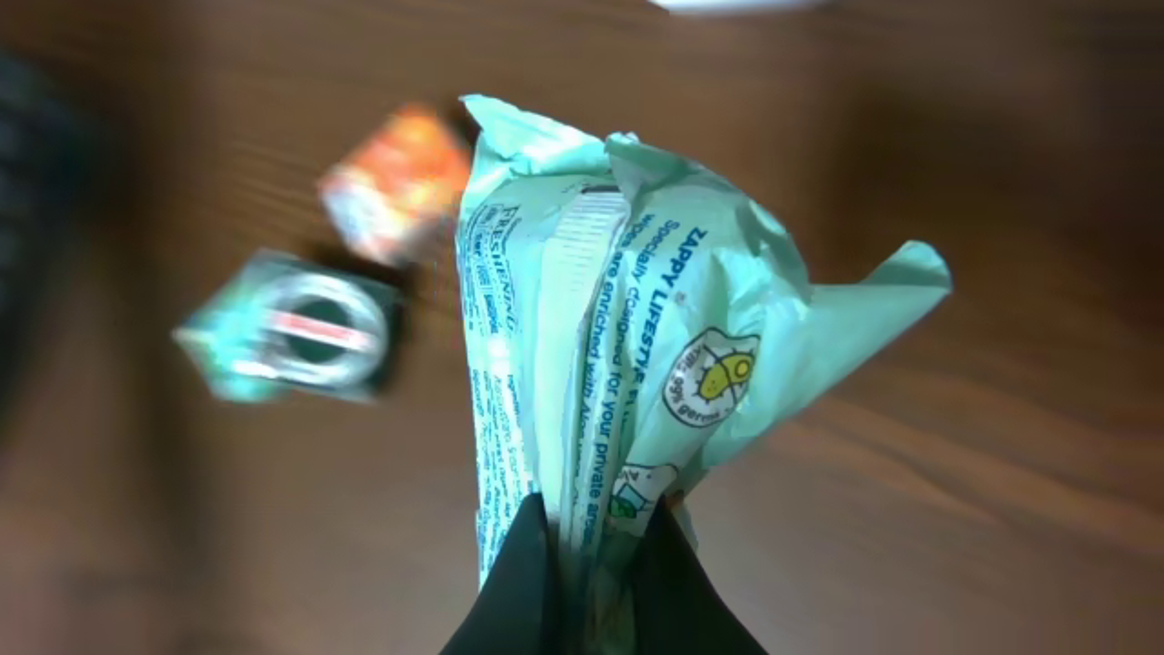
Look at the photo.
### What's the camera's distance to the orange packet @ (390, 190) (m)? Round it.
0.30 m

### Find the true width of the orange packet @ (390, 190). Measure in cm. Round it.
8 cm

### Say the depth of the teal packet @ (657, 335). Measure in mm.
77 mm

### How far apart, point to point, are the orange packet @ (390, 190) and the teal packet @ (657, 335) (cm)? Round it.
26 cm

